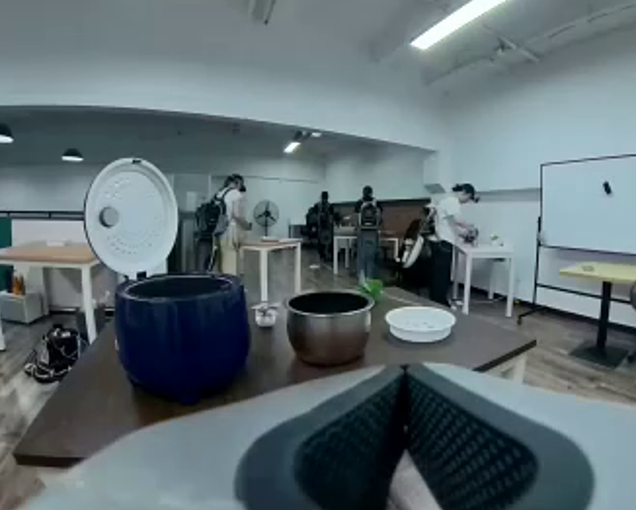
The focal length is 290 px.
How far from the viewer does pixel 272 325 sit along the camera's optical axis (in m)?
0.960

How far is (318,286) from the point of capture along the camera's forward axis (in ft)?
14.702

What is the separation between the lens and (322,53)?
3.209 m

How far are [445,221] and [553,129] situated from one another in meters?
1.601

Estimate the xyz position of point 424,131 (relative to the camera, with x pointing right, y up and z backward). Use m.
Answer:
(1.464, 1.761, -3.764)

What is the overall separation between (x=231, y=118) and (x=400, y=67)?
240.0 cm

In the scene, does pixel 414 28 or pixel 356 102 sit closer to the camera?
pixel 414 28

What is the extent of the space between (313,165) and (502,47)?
14.049 feet

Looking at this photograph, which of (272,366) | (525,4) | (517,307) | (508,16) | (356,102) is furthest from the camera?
(356,102)

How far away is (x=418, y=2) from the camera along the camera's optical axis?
7.416 feet

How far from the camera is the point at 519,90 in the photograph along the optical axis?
2.581 metres

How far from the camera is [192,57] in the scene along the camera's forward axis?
9.280 feet

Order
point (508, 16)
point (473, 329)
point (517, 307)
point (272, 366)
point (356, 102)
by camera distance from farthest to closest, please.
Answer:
point (356, 102) > point (517, 307) > point (508, 16) > point (473, 329) > point (272, 366)

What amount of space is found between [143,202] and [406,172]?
490.9 cm

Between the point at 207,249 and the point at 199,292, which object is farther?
the point at 207,249

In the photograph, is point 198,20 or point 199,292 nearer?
point 199,292

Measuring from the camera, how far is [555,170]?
7.266ft

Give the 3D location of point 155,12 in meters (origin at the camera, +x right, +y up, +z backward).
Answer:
(-1.959, 2.513, -2.578)

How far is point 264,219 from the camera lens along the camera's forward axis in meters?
5.911

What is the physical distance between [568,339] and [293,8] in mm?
4475

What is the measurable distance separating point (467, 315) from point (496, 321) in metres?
2.191

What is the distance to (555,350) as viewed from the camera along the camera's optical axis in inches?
74.44

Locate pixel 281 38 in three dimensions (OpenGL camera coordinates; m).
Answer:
(-0.558, 2.527, -3.035)
